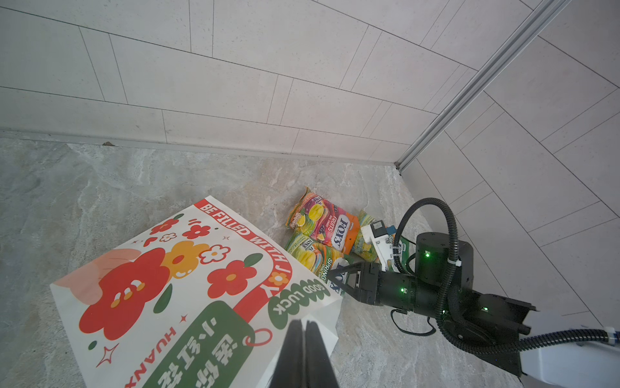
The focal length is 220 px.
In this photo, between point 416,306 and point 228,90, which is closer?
point 416,306

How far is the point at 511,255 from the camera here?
55.8 cm

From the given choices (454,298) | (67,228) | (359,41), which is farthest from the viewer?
(359,41)

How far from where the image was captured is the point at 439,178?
2.336ft

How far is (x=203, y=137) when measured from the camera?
0.546m

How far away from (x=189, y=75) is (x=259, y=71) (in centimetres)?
13.7

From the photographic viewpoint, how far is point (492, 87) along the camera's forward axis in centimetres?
58.3

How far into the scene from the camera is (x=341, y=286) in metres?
0.381

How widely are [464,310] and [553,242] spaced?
0.433 meters

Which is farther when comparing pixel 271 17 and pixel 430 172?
pixel 430 172

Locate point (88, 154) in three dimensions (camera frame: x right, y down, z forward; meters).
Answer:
(-0.424, -0.098, 0.433)

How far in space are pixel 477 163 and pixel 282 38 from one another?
23.92 inches

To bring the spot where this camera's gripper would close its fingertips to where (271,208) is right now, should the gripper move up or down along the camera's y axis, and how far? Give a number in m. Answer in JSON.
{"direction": "up", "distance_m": 0.045}

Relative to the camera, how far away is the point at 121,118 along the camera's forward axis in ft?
1.512

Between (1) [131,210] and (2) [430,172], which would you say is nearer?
(1) [131,210]

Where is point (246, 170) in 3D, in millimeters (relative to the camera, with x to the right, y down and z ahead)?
(-137, -83, 548)

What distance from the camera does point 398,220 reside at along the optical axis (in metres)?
0.649

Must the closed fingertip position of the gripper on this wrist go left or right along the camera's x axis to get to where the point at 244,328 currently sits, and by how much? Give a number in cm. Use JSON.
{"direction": "left", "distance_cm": 3.9}

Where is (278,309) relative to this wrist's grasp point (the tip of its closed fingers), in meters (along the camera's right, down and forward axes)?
(-0.016, 0.023, 0.071)

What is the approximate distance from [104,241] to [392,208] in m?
0.690

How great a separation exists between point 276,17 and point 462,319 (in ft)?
1.724

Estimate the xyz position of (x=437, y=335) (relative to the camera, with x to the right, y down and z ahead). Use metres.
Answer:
(0.311, 0.275, 0.490)

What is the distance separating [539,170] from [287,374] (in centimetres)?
73.2

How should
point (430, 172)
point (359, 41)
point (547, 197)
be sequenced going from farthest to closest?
1. point (430, 172)
2. point (547, 197)
3. point (359, 41)

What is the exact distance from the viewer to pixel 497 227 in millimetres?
580

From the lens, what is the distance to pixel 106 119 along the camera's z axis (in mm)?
453

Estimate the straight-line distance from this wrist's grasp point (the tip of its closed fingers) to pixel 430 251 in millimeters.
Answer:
267
